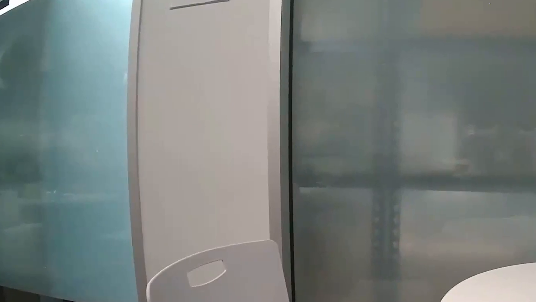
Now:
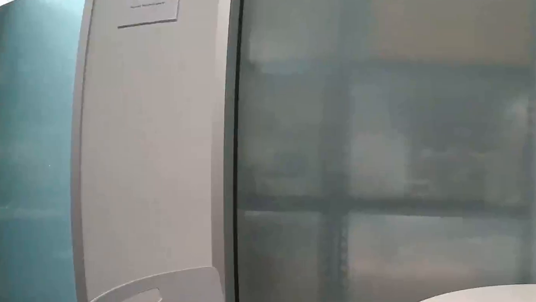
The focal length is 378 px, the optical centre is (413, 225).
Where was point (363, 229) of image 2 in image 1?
[413, 206]
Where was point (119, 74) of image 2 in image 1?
[173, 56]
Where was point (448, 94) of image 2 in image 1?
[500, 69]
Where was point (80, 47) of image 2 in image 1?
[132, 30]
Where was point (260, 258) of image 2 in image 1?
[314, 234]
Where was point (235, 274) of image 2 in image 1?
[290, 249]
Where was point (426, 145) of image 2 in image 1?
[478, 121]
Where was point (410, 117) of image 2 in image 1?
[462, 93]
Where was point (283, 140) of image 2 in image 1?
[336, 119]
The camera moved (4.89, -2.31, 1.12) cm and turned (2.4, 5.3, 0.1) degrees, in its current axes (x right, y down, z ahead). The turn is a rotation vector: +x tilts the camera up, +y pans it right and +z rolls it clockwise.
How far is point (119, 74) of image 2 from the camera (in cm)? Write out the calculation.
In image 1: (173, 56)
Lens distortion: too large to triangulate
Depth by eye ≈ 102.0 cm
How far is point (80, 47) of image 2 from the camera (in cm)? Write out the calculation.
In image 1: (132, 30)
Lens distortion: too large to triangulate
Depth by eye ≈ 100.7 cm
